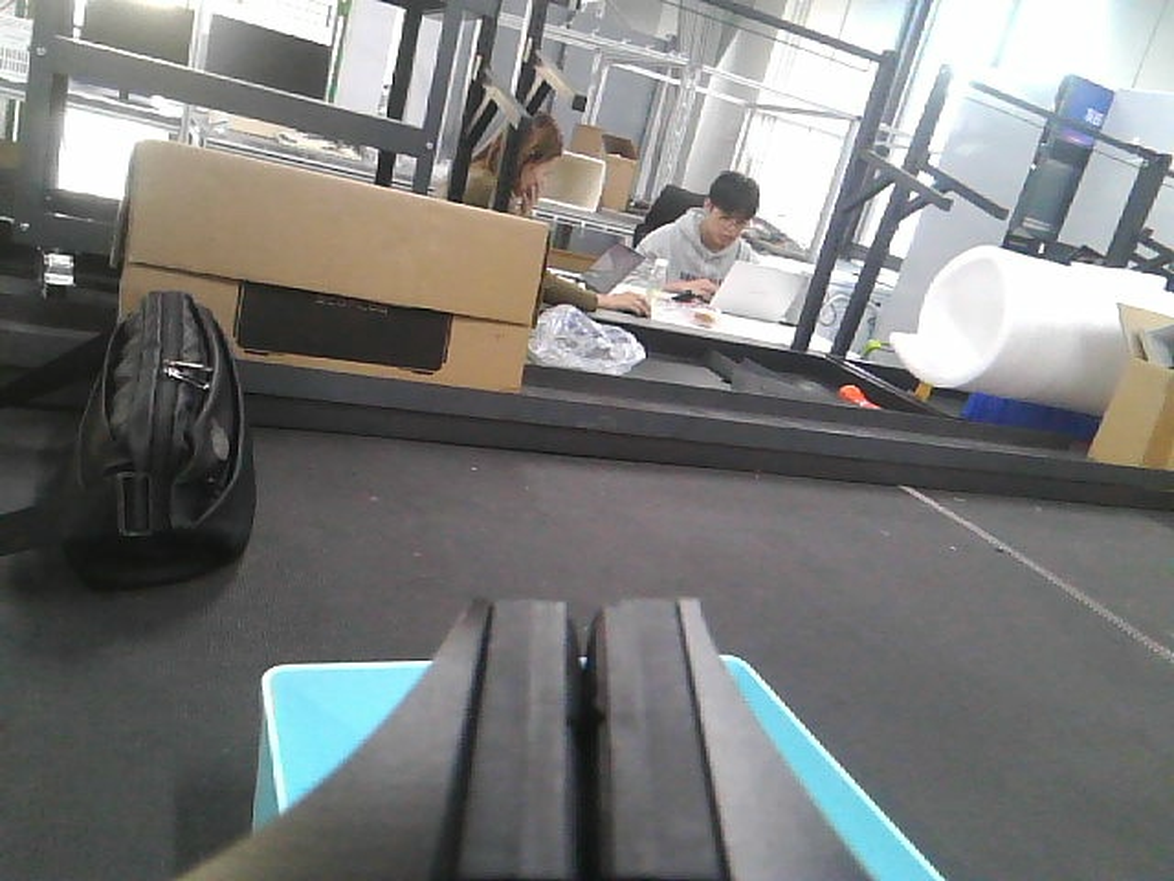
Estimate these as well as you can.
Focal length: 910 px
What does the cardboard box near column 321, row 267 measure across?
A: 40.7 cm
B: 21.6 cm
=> B: 21.6 cm
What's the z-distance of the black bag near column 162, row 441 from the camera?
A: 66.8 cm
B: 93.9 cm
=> A: 66.8 cm
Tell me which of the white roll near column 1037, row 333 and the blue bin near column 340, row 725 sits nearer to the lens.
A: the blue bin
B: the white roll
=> A: the blue bin
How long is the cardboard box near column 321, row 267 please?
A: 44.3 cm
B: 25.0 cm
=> A: 44.3 cm
